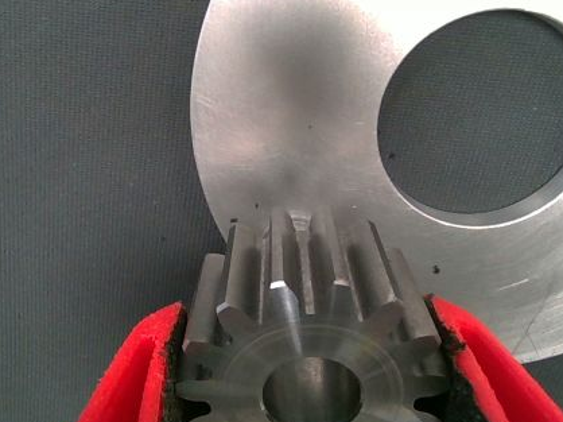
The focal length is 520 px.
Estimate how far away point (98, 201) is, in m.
0.14
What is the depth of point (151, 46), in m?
0.12
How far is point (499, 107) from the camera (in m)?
0.12
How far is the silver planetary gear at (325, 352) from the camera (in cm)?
7.9
